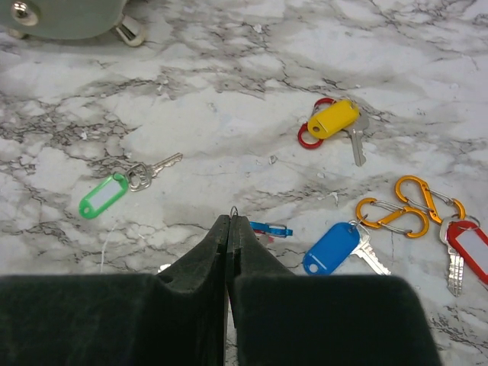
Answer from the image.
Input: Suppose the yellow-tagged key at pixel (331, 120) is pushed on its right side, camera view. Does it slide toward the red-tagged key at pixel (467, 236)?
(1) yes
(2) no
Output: 2
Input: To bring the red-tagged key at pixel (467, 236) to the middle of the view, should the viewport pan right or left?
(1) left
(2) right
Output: 2
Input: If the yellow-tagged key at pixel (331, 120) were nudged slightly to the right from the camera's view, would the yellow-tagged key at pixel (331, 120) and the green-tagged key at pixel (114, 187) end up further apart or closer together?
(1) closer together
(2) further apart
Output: 2
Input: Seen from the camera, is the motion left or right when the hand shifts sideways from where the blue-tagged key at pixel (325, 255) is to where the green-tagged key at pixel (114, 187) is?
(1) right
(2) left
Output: 2
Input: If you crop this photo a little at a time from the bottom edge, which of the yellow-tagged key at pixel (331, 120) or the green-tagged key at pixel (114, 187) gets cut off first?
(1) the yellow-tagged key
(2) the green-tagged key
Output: 2
